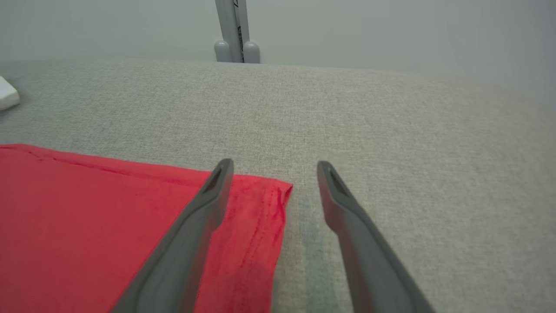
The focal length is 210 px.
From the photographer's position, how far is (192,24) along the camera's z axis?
0.465 metres

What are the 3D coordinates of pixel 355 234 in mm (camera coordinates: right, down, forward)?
(26, 27, 69)

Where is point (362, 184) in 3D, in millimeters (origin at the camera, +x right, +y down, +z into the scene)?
(60, 22, 147)

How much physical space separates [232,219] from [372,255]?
87mm

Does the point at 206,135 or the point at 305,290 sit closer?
the point at 305,290

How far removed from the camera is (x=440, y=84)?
0.229 metres

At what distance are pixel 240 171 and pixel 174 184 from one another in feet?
0.146

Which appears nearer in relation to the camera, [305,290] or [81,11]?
[305,290]

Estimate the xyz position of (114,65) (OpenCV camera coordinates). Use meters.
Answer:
(-0.192, -0.104, 0.244)

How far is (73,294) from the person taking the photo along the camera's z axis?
0.344ft

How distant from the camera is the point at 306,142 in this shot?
0.168 metres

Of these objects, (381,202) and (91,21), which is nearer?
(381,202)

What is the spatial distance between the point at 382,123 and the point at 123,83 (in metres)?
0.261

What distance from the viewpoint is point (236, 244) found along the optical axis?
0.120m

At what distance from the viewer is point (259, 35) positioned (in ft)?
1.549

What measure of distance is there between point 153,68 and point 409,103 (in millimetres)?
275

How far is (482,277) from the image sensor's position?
0.376ft

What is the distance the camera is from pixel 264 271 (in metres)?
0.113

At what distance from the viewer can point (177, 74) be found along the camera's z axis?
22.9cm

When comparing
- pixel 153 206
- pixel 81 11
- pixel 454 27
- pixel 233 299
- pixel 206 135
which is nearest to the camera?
pixel 233 299

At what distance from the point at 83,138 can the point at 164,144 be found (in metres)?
0.071

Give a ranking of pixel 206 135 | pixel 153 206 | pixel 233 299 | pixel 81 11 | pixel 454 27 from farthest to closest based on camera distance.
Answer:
pixel 81 11 > pixel 454 27 > pixel 206 135 > pixel 153 206 > pixel 233 299
